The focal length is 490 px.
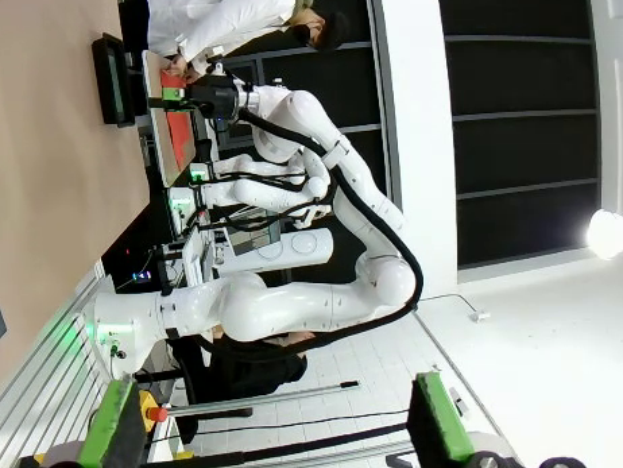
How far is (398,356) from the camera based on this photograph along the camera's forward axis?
4589mm

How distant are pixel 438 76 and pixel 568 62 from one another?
189.9 cm

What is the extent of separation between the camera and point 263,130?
3.308ft

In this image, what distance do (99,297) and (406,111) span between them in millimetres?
4416

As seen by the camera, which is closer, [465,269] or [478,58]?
[478,58]

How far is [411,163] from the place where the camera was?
16.734ft

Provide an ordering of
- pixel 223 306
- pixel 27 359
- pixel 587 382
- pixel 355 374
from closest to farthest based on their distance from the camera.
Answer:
pixel 27 359 < pixel 223 306 < pixel 587 382 < pixel 355 374

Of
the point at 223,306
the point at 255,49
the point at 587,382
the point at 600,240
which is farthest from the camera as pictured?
the point at 255,49

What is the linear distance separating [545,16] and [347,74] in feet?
8.459

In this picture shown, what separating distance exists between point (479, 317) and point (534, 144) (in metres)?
2.231

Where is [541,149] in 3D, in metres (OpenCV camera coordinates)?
(2.823, -1.047, 5.492)

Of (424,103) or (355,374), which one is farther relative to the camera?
(424,103)

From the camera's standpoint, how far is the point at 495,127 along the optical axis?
533.4 cm

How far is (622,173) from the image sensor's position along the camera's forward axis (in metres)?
5.263

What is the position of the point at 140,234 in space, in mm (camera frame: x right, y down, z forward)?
(-746, -3, 2054)

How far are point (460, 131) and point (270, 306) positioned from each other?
4.822 metres

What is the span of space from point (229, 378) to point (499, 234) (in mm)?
4320

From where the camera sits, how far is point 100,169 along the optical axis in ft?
2.608

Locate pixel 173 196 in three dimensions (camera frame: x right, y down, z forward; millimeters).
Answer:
(-613, -170, 2110)

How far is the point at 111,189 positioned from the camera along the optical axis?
0.850 m

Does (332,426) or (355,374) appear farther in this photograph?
(355,374)

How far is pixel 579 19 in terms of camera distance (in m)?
5.033

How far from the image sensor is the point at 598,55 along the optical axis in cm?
515.8
